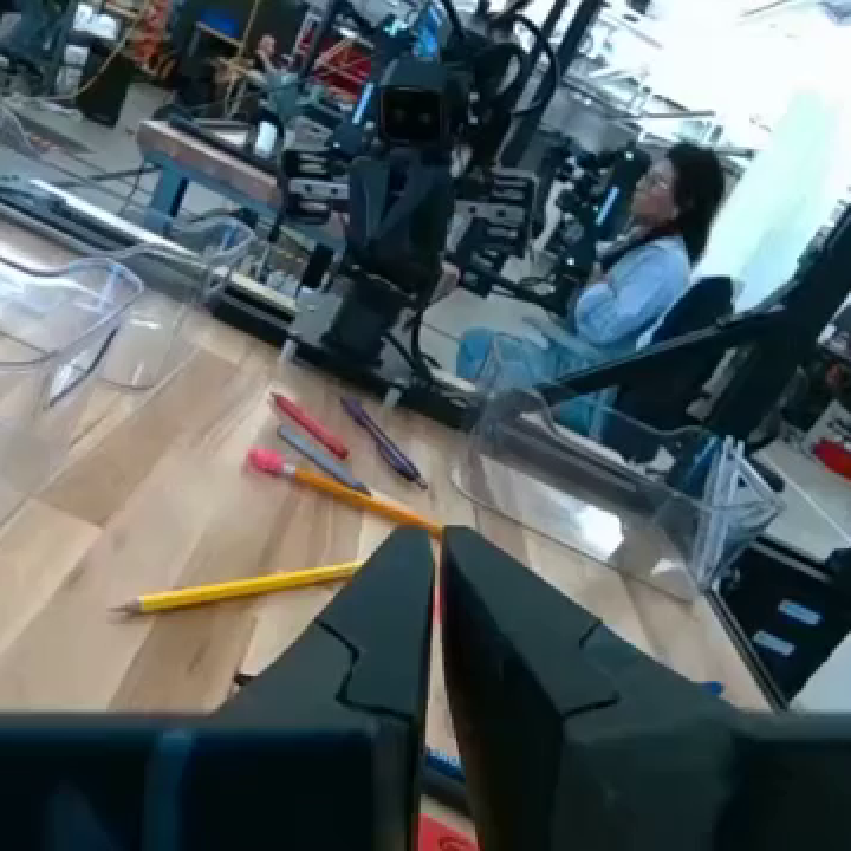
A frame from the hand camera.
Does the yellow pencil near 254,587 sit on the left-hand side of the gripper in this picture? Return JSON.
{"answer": true}
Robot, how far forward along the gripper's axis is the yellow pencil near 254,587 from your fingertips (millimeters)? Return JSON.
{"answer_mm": 237}
